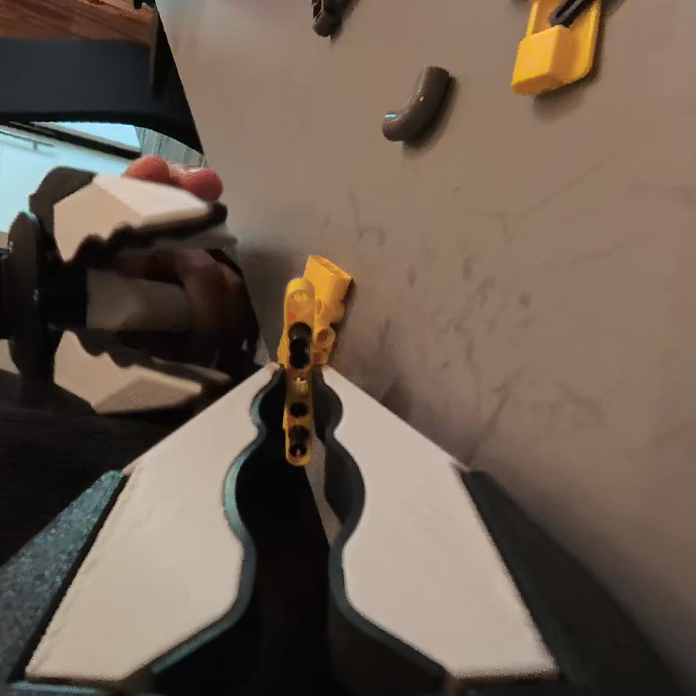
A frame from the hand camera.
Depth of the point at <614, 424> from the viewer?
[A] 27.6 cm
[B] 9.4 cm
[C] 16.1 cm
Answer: B
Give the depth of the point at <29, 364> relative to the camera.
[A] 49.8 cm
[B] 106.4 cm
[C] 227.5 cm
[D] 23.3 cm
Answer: D
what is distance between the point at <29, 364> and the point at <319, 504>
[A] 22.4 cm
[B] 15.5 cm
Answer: B
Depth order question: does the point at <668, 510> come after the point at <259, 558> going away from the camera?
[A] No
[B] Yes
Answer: A
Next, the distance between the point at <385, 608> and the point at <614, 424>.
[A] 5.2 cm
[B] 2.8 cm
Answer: A
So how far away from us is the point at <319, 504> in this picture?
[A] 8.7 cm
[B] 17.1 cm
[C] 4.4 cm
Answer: B
